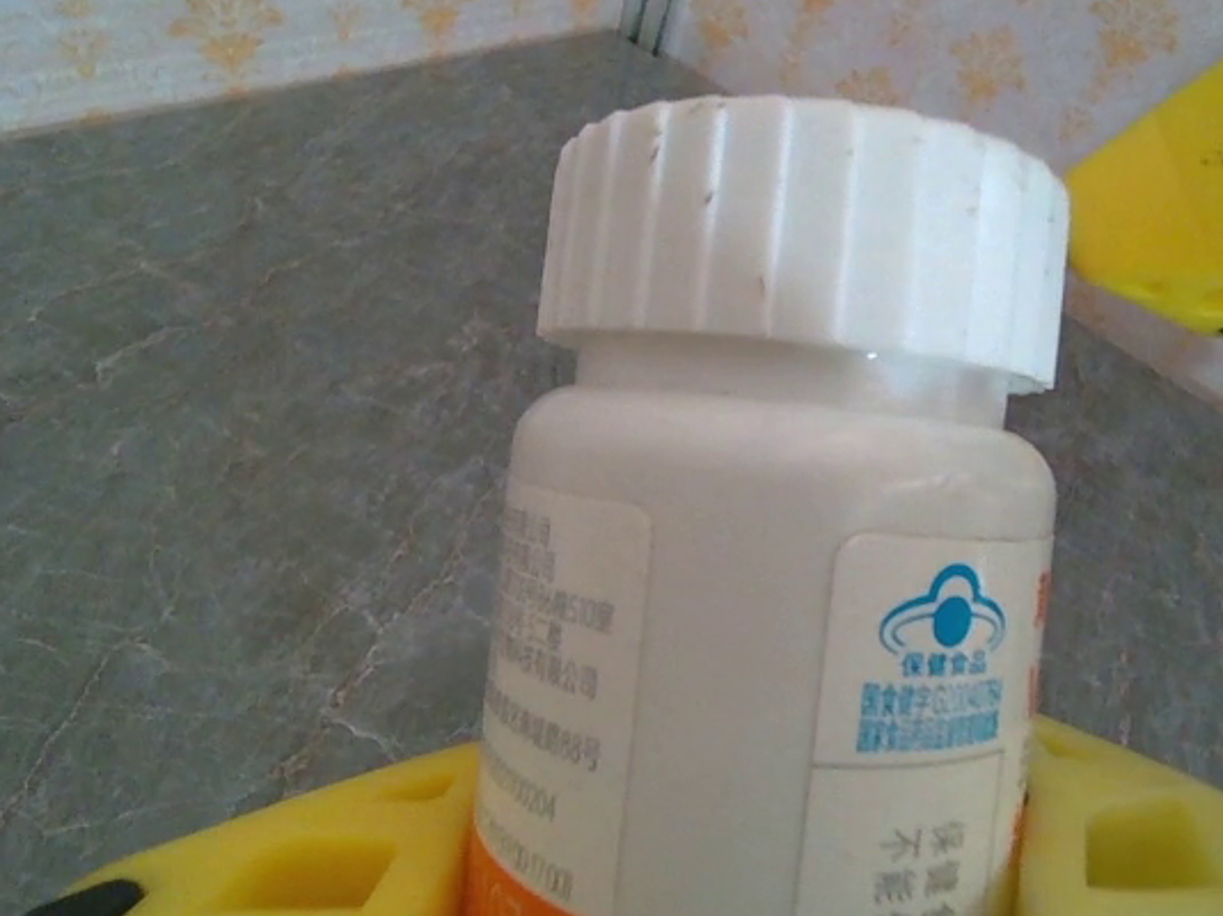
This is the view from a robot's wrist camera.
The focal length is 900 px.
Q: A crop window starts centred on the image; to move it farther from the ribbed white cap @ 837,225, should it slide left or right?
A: left
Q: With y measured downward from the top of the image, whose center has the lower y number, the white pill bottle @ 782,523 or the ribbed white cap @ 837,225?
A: the ribbed white cap
